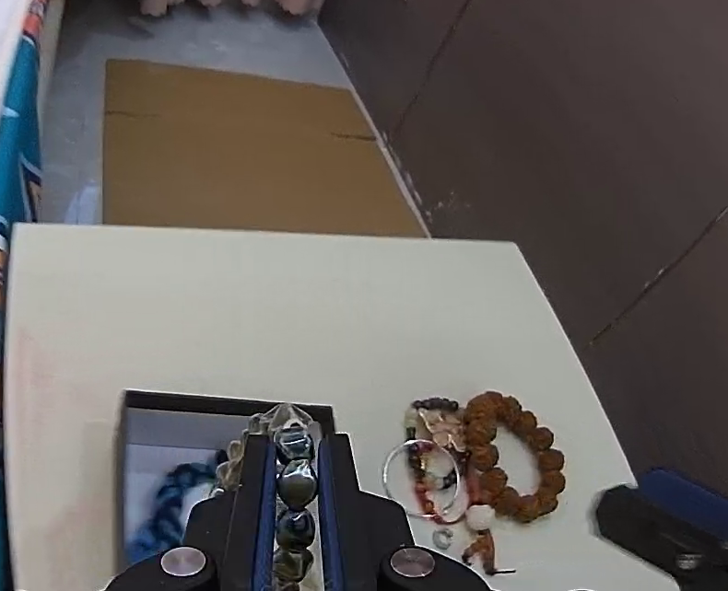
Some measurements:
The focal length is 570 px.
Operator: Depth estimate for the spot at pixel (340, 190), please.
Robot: roughly 126 centimetres
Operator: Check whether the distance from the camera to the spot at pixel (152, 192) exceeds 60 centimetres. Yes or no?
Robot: yes
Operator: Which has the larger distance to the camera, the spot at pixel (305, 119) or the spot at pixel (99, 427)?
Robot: the spot at pixel (305, 119)
